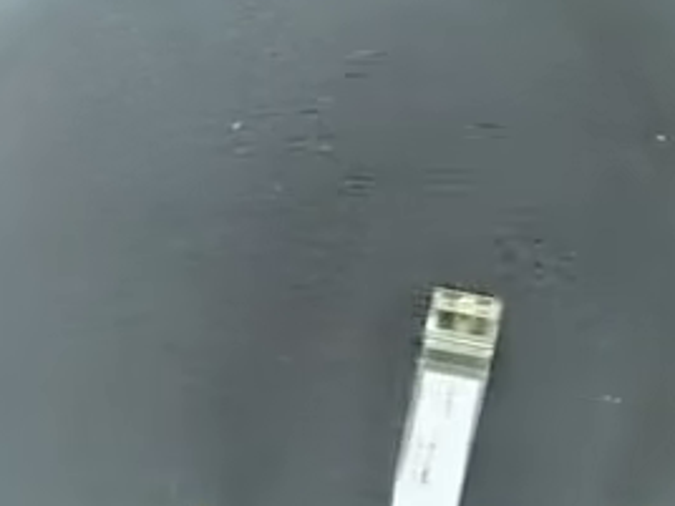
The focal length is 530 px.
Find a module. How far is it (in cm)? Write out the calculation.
Position in the image: (442, 419)
Endpoints: (408, 413), (477, 426)
Size in pixels = sqrt((477 - 408)^2 + (426 - 413)^2) = 70 px
Real size ≈ 1.5 cm
Distance = focal length * real size / size in pixels = 530 * 1.5 / 70 = 11.4 cm
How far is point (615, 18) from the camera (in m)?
0.12
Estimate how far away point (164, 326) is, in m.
0.12
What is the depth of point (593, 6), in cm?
11.4
